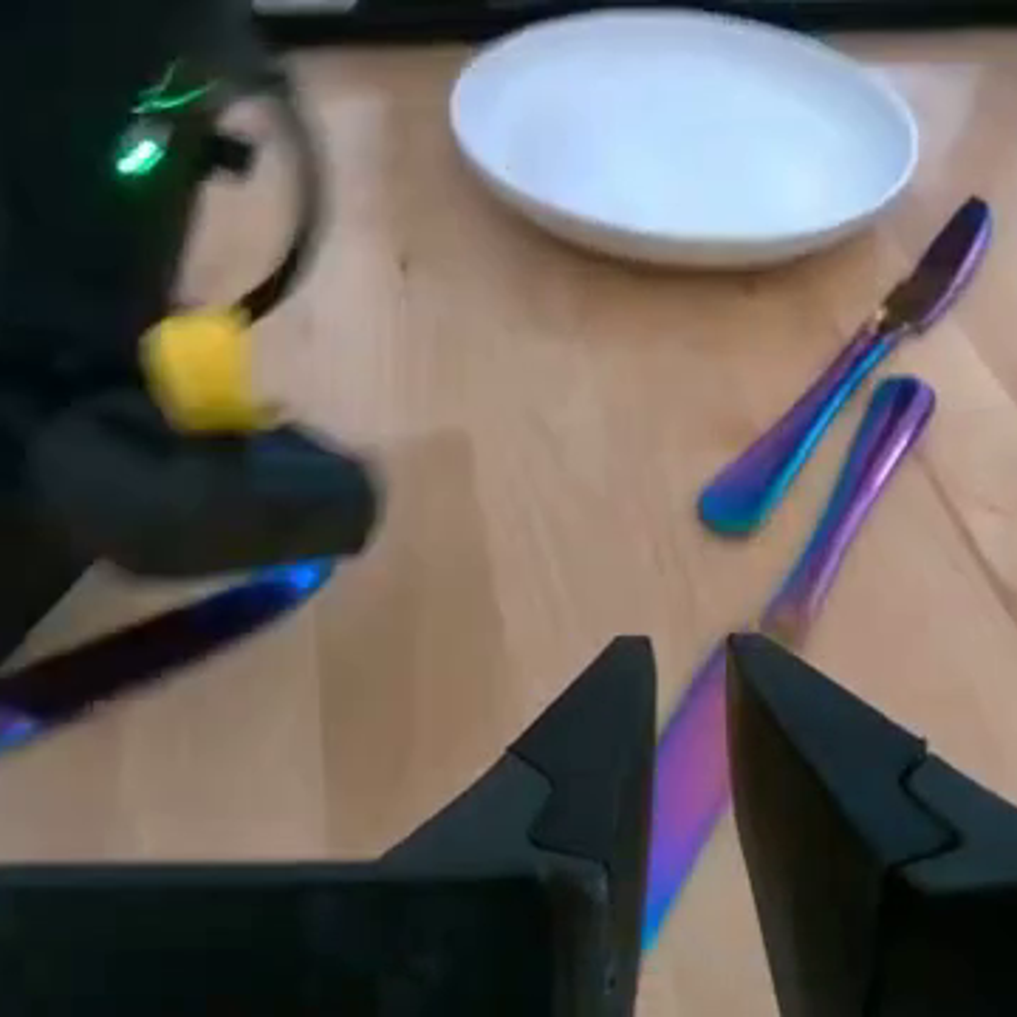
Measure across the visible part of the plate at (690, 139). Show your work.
Physical size ≈ 18.7 cm
Opposite edges: (451, 117), (916, 159)
Size in the image = sqrt((916 - 451)^2 + (159 - 117)^2) = 467 px
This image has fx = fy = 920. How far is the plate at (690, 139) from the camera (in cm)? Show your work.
Depth = focal length * physical size / size in the image = 920 * 18.7 / 467 = 36.8 cm
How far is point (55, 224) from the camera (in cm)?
17.1
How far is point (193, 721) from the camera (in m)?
0.22
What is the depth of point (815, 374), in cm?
31.8
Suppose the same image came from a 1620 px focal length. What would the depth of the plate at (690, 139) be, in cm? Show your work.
Depth = focal length * physical size / size in the image = 1620 * 18.7 / 467 = 64.9 cm
